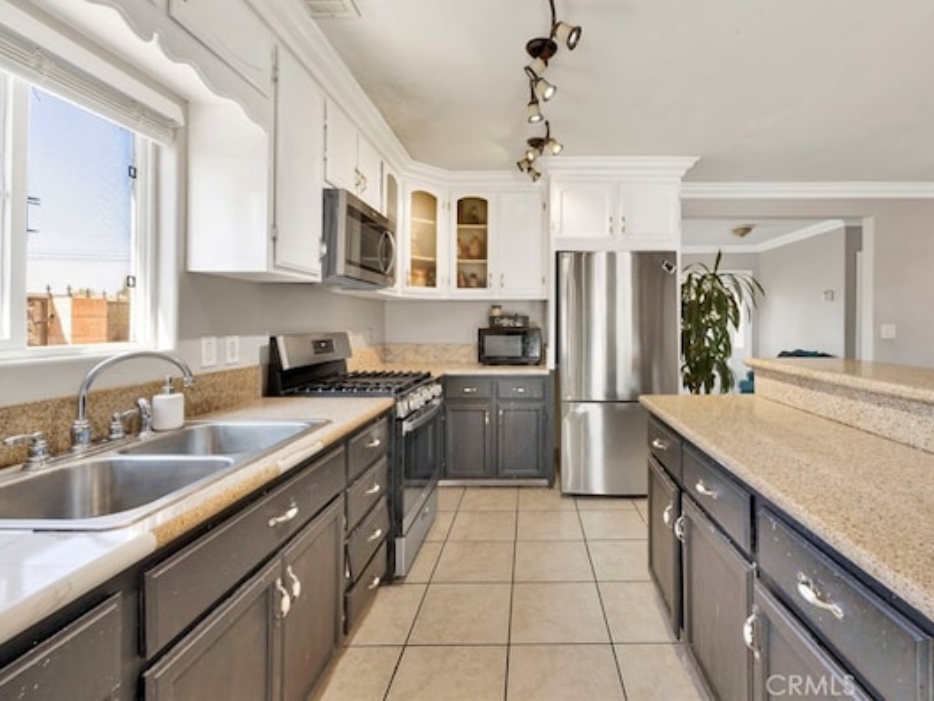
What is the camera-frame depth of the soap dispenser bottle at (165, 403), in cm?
144.9
